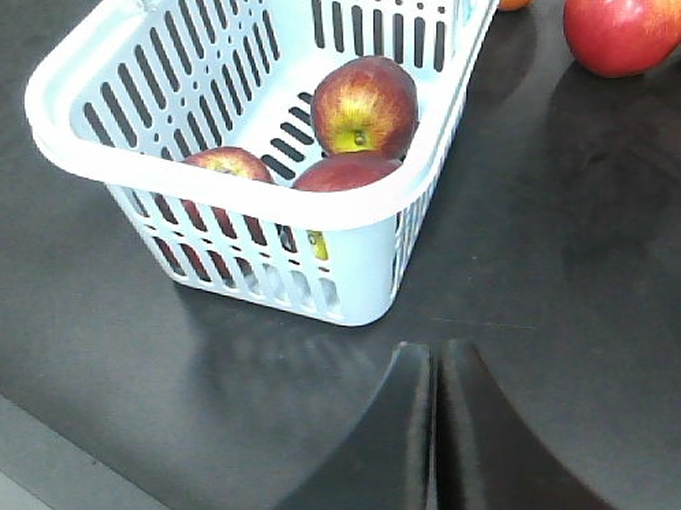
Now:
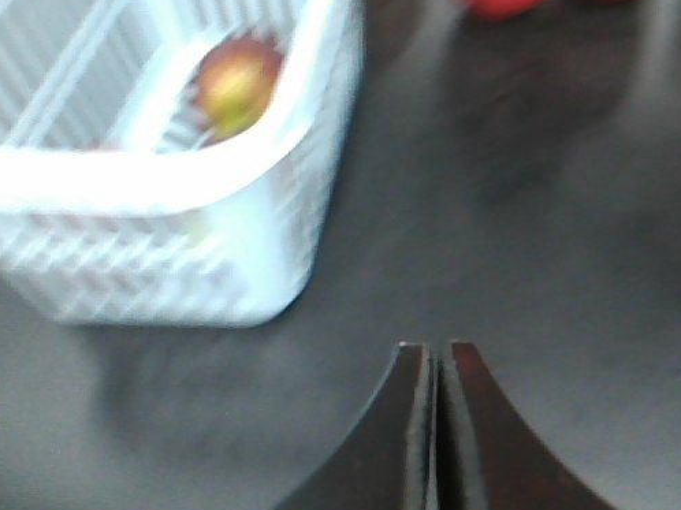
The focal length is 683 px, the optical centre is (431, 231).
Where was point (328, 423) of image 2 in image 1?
hidden
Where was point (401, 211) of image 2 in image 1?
[489, 251]
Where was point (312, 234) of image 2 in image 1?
[407, 260]
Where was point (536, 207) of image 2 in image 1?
[621, 273]
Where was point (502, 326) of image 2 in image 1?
[572, 385]
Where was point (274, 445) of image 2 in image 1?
hidden
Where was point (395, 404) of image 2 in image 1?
on the gripper
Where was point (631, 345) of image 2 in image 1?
out of view
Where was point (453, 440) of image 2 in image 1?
on the gripper
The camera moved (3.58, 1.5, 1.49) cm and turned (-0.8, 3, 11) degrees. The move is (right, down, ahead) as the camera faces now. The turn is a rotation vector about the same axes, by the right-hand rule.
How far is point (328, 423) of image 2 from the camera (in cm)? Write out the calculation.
Match in image 1: hidden, so can't triangulate
Depth by eye ≈ 35.4 cm
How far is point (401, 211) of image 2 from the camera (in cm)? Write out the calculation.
Match in image 1: (489, 251)
Lens distortion: small
Without the rotation = (489, 251) rotated by (0.8, -3, -11) degrees = (455, 233)
Disparity in x = 455 - 401 = 54 px
Pixels from centre = 455 - 431 = 24 px
Depth = (focal length * move right - pixels from centre * move ahead) / disparity = (683 * 3.58 - 24 * 1.49) / 54 = (2445.14 - 35.76) / 54 = 2409.38 / 54 = 44.6 cm
